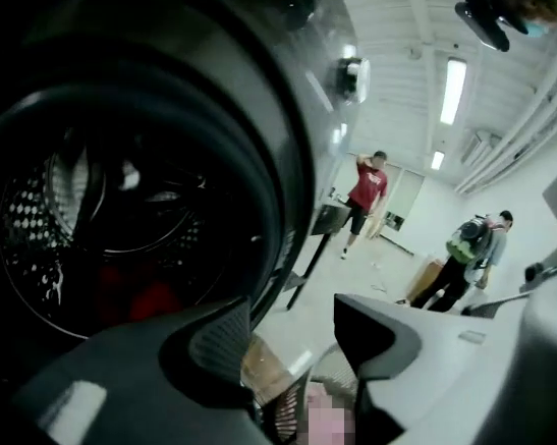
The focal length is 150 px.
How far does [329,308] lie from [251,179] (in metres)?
1.416

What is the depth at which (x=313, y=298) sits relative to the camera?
1276 millimetres

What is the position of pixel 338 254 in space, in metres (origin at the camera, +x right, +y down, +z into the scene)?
(0.959, 0.512, 2.321)

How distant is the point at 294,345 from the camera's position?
823mm

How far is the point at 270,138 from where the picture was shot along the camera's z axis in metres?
0.123

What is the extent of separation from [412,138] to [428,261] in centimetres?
299.4

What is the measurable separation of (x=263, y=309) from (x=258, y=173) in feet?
0.974

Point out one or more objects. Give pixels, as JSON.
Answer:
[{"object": "drum", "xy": [68, 209]}, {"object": "red garment", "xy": [149, 298]}]

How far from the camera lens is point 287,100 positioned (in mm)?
103

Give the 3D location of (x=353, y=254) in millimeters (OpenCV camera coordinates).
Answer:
(1330, 566, 2499)

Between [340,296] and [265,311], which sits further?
[265,311]

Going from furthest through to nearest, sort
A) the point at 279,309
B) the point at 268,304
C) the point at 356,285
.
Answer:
the point at 356,285 → the point at 279,309 → the point at 268,304

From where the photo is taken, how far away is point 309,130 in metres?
0.135

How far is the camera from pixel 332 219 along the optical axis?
2.267ft

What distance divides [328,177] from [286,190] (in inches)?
3.33

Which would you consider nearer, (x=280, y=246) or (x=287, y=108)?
(x=287, y=108)

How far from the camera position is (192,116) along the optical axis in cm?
7.8

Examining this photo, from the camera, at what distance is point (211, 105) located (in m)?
0.081
